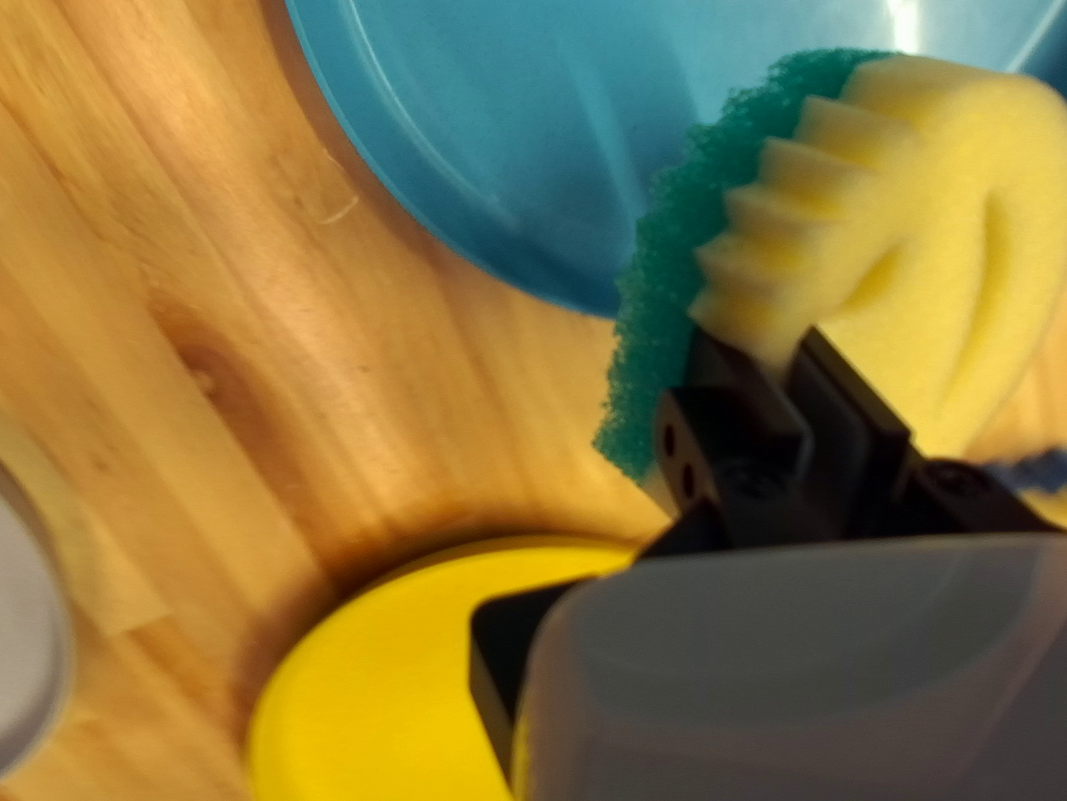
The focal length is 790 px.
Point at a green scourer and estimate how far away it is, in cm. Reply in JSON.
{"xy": [662, 282], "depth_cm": 15.2}
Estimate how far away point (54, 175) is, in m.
0.264
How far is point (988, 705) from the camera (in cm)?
6.3
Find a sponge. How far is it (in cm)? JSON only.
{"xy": [899, 207], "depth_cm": 13.6}
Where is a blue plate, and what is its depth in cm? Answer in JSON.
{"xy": [519, 104], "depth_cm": 24.8}
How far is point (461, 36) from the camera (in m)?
0.240
